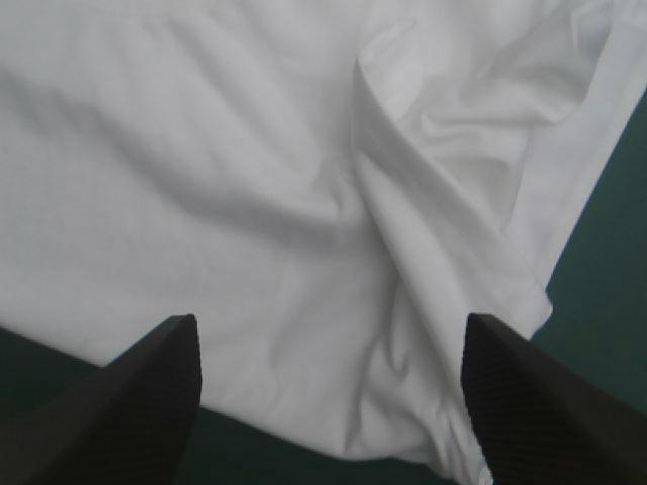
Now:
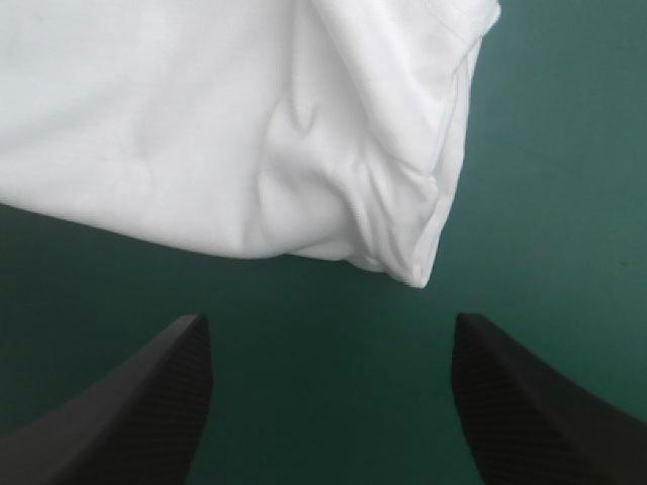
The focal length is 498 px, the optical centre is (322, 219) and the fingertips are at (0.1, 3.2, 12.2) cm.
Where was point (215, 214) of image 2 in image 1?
[324, 423]
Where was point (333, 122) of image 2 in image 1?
[420, 372]
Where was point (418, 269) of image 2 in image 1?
[482, 480]
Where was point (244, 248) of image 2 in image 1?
[345, 453]
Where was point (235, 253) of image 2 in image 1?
[338, 456]
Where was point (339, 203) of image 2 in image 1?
[423, 434]
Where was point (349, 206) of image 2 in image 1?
[431, 440]
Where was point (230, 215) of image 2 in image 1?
[336, 426]
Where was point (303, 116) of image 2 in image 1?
[398, 361]
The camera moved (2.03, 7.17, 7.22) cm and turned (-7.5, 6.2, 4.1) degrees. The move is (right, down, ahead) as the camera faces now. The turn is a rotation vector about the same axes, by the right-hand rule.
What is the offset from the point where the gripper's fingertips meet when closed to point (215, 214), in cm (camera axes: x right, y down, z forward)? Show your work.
In image 1: (324, 423)
Lens distortion: small
Without the rotation = (324, 423) rotated by (7.5, -6.2, -4.1) degrees = (283, 352)
Disparity in y = 352 − 214 = 138 px
Pixels from centre = 352 − 219 = 133 px
Depth = (focal length × move down − pixels from centre × move ahead) ÷ disparity = (498 × 7.17 − 133 × 7.22) ÷ 138 = (3570.66 − 960.26) ÷ 138 = 2610.4 ÷ 138 = 18.9 cm
Right of the camera = (x − centre x) × depth ÷ focal length = (215 − 322) × 18.9 ÷ 498 = -4.1 cm
Down from the camera = (y − centre y) × depth ÷ focal length = (214 − 219) × 18.9 ÷ 498 = -0.2 cm
From the fingertips = (right, down, depth) − fingertips = (-4.1, -0.2, 18.9) − (0.1, 3.2, 12.2) = (-4.2, -3.4, 6.7) cm
Would the fingertips close on that exact spot? no
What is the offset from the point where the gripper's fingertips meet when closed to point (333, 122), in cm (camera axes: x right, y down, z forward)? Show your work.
In image 1: (420, 372)
Lens distortion: small
Without the rotation = (420, 372) rotated by (7.5, -6.2, -4.1) degrees = (371, 296)
Disparity in y = 296 − 122 = 174 px
Pixels from centre = 296 − 219 = 77 px
Depth = (focal length × move down − pixels from centre × move ahead) ÷ disparity = (498 × 7.17 − 77 × 7.22) ÷ 174 = (3570.66 − 555.94) ÷ 174 = 3014.72 ÷ 174 = 17.3 cm
Right of the camera = (x − centre x) × depth ÷ focal length = (333 − 322) × 17.3 ÷ 498 = 0.4 cm
Down from the camera = (y − centre y) × depth ÷ focal length = (122 − 219) × 17.3 ÷ 498 = -3.4 cm
From the fingertips = (right, down, depth) − fingertips = (0.4, -3.4, 17.3) − (0.1, 3.2, 12.2) = (0.3, -6.6, 5.1) cm
Would the fingertips close on that exact spot? no
